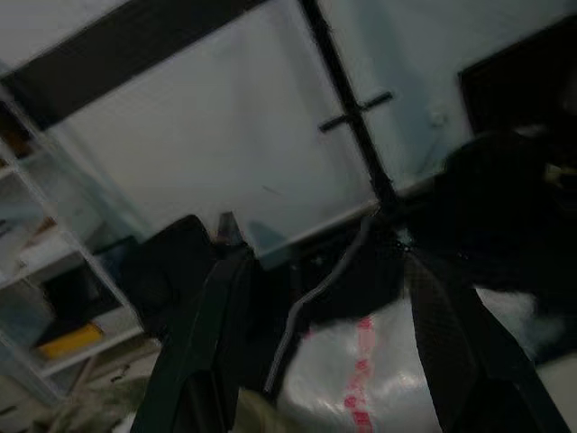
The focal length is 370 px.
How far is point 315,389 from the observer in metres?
0.824

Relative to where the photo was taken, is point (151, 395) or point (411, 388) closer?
point (151, 395)

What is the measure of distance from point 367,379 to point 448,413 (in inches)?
30.80

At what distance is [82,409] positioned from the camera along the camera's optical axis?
735 mm

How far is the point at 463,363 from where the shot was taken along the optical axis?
0.076m

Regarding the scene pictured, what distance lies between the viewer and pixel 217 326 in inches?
3.02

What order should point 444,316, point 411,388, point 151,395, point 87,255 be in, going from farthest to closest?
1. point 87,255
2. point 411,388
3. point 444,316
4. point 151,395

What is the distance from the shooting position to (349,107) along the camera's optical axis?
3.990ft

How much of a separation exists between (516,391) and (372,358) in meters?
0.821

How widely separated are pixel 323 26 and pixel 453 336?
1170 millimetres

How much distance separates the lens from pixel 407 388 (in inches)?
28.80

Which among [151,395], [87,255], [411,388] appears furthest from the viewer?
[87,255]

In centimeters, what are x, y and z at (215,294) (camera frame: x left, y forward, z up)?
(1.7, 8.7, -1.9)

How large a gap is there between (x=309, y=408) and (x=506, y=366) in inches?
32.65

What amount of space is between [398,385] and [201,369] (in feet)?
2.566

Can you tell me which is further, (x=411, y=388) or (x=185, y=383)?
(x=411, y=388)

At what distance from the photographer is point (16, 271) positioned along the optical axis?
1364mm

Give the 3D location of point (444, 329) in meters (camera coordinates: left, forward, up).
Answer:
(-0.037, 0.086, -0.027)

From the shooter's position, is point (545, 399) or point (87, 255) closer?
point (545, 399)

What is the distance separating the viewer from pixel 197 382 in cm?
6.8

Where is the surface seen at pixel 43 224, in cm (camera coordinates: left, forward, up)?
(93.7, 140.8, -4.2)

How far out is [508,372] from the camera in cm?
6.9

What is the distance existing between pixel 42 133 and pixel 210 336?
1.622m
